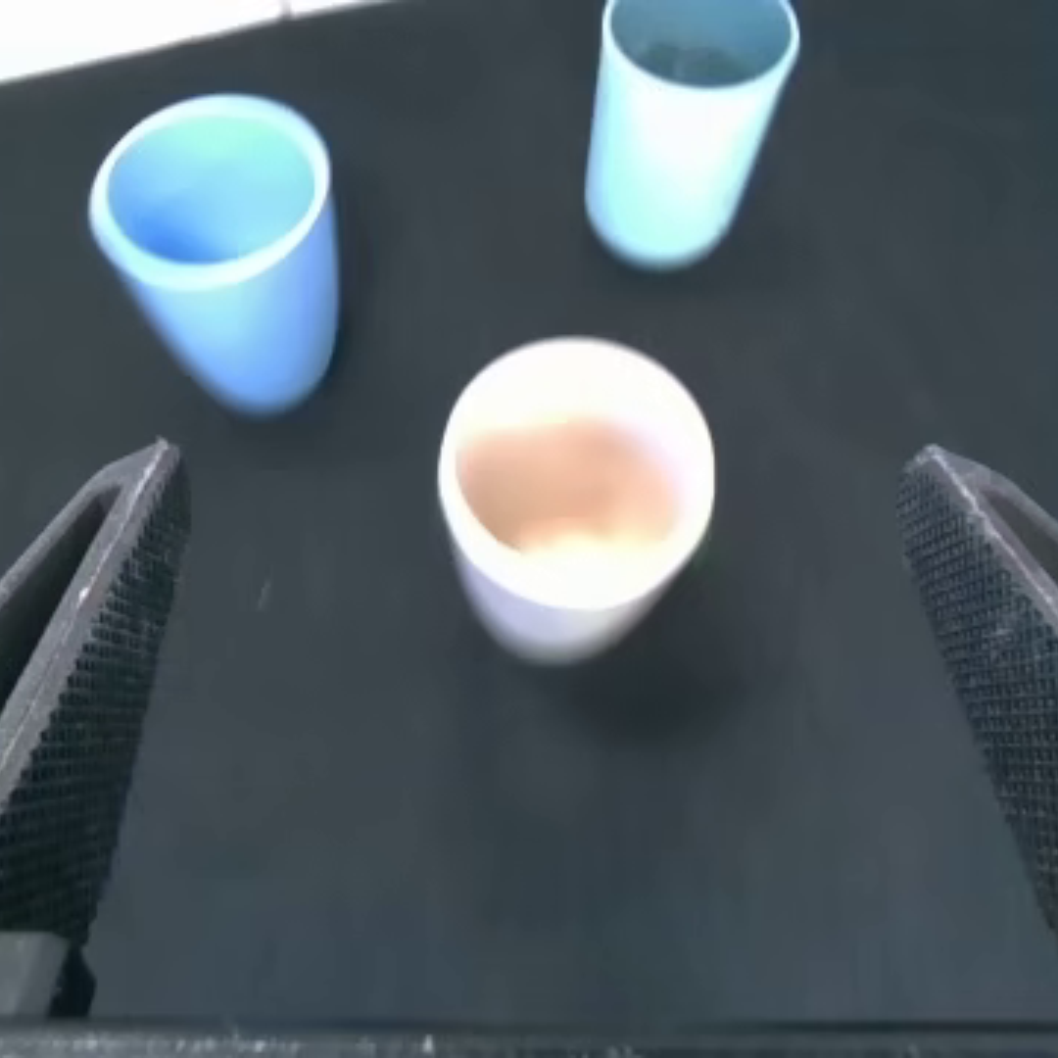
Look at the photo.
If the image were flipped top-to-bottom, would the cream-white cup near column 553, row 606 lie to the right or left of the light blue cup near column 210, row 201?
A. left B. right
B.
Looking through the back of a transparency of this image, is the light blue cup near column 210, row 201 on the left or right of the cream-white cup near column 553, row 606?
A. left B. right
B.
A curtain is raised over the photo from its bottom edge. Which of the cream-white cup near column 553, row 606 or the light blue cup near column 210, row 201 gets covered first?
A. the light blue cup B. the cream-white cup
B.
